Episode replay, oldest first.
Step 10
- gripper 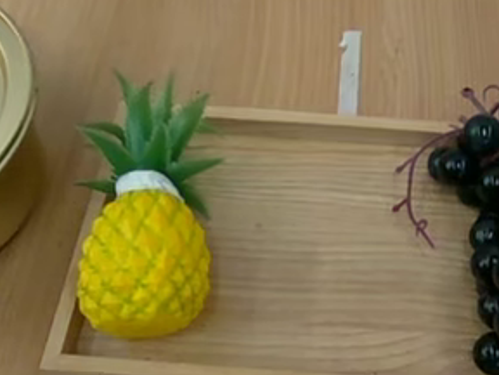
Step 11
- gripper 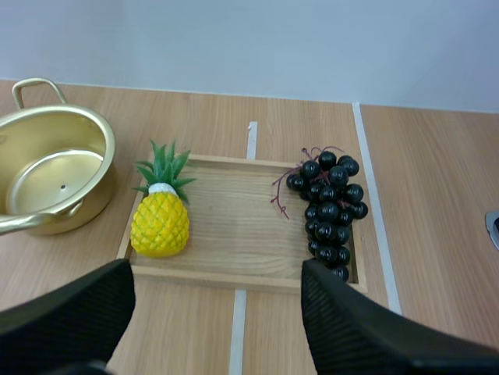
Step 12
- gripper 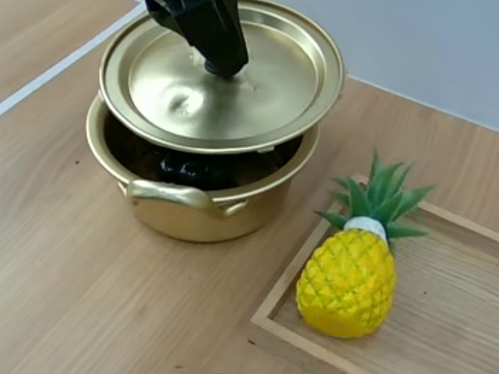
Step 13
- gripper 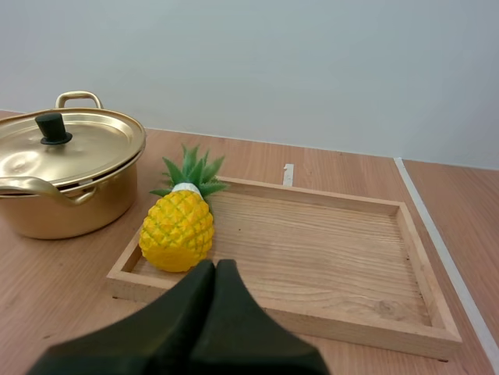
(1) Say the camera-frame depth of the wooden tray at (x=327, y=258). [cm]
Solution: The camera is 28.2 cm from the wooden tray at (x=327, y=258).
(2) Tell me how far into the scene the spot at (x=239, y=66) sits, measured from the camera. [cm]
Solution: It's 42.5 cm away.
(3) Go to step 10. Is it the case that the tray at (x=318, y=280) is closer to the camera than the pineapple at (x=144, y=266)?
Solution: no
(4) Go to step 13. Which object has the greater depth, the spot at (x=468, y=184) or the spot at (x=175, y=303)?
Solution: The spot at (x=468, y=184).
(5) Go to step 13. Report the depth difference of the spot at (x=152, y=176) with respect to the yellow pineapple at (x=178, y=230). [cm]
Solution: It's 16.7 cm farther away.
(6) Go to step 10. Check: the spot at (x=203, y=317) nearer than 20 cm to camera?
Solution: no
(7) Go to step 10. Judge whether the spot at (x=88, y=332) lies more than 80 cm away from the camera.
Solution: no
